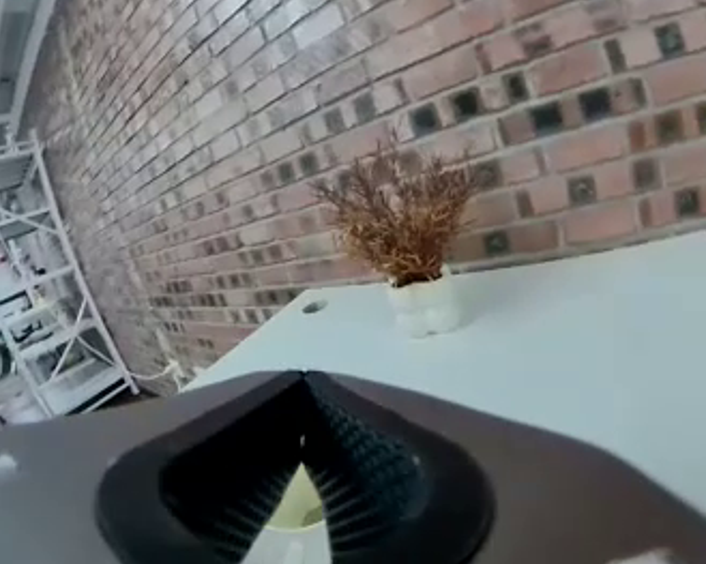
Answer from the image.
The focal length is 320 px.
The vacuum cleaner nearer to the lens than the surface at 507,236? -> Not found
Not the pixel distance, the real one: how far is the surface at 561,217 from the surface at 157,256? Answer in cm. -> 128.0 centimeters
